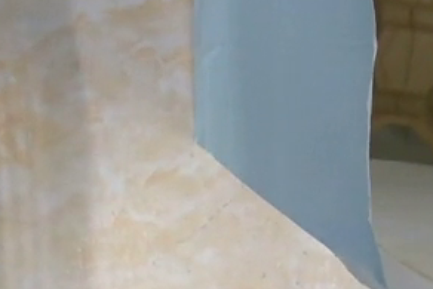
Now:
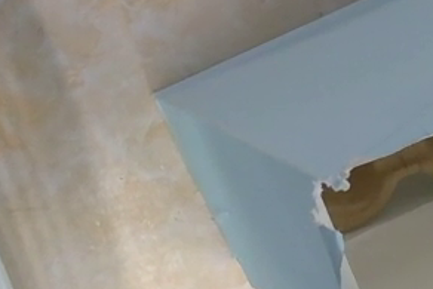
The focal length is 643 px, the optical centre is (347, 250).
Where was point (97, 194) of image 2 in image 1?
[86, 223]
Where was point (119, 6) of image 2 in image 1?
[154, 61]
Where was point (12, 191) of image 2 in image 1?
[7, 202]
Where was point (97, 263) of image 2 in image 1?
[67, 287]
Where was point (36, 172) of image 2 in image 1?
[35, 189]
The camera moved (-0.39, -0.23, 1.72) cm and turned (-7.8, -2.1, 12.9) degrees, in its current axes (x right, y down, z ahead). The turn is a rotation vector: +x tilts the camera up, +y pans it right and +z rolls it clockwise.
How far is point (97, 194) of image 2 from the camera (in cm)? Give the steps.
Match in image 1: (86, 223)
Lens distortion: small
Corrected for the turn = (86, 223) rotated by (7.8, 2.1, -12.9) degrees = (102, 193)
Parallax in x = 102 - 97 = 5 px, too small to triangulate
Depth by eye ~ 35.4 cm
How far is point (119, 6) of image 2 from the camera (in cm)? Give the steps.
Match in image 1: (154, 61)
Lens distortion: small
Corrected for the turn = (154, 61) rotated by (7.8, 2.1, -12.9) degrees = (123, 13)
Parallax in y = 13 - 6 = 7 px, too small to triangulate
Depth by eye ~ 33.2 cm
